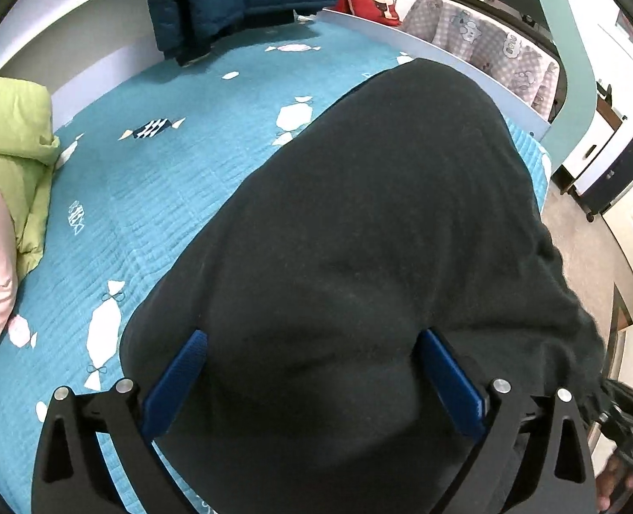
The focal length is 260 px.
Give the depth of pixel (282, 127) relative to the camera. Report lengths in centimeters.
~43.9 cm
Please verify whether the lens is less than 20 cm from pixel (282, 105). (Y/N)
N
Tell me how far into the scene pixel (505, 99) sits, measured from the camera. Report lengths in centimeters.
~51.9 cm
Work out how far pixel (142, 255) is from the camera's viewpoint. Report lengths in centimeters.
~31.8 cm
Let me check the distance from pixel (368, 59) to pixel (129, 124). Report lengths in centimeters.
~68.1 cm
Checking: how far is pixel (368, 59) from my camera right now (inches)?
~23.9 in
